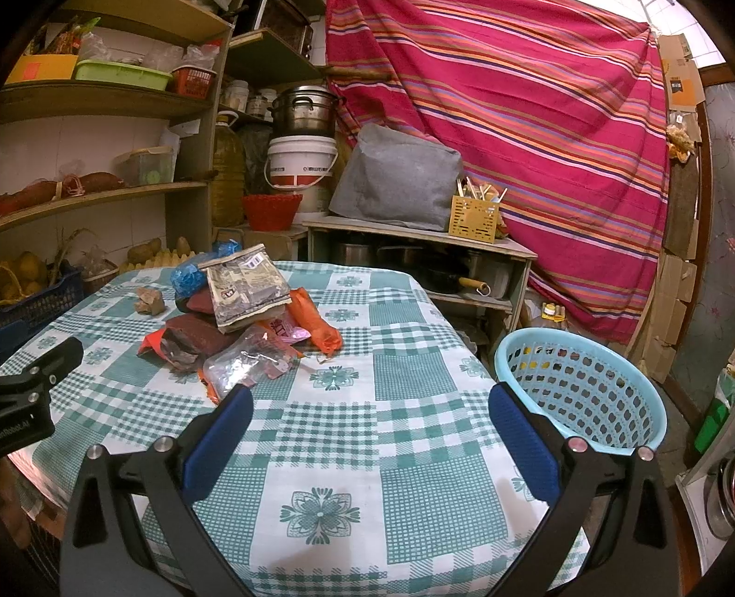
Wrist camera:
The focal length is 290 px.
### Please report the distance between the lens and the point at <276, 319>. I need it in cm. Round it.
34 centimetres.

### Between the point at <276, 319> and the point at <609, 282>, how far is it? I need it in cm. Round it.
148 centimetres.

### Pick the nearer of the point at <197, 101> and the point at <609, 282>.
The point at <197, 101>.

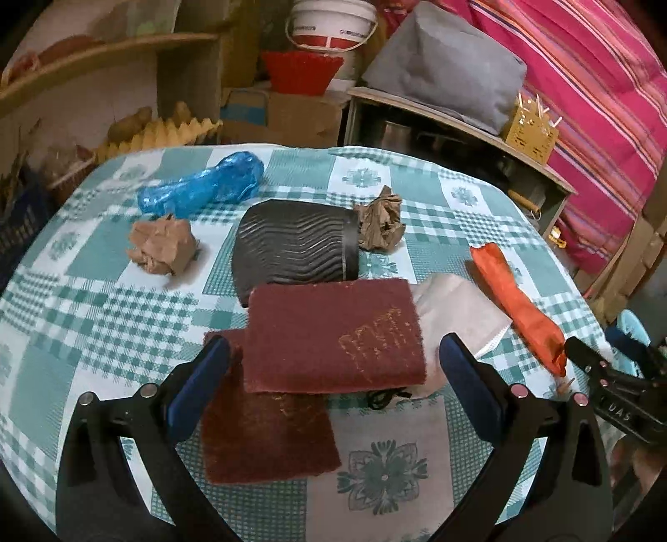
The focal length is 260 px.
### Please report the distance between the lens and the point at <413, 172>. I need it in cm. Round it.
34 centimetres.

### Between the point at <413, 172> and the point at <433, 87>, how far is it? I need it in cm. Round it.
51 centimetres.

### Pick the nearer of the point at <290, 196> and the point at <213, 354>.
The point at <213, 354>.

